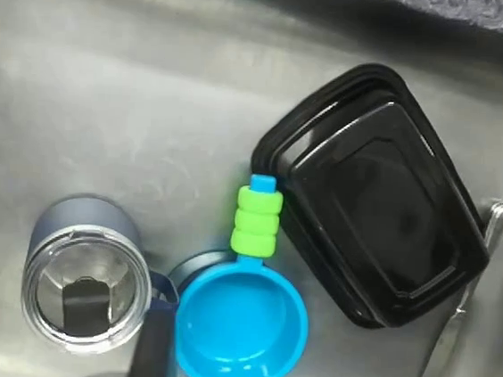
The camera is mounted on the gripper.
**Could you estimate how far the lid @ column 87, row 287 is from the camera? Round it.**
Looks like 18 inches.

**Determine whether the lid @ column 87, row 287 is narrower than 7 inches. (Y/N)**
Y.

